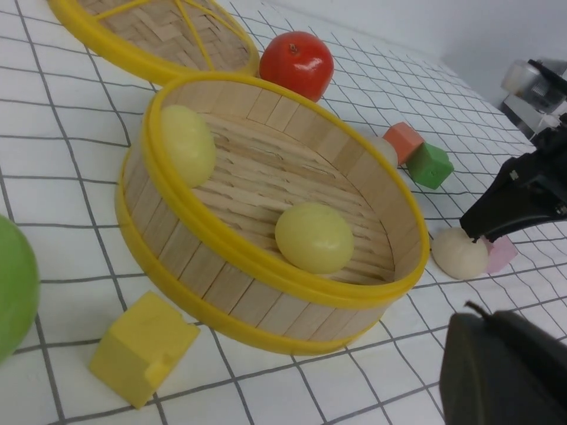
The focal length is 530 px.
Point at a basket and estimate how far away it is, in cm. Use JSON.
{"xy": [295, 158], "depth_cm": 45.3}
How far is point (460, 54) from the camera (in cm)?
102.7
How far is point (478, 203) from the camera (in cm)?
47.1
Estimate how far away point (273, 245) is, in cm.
35.9
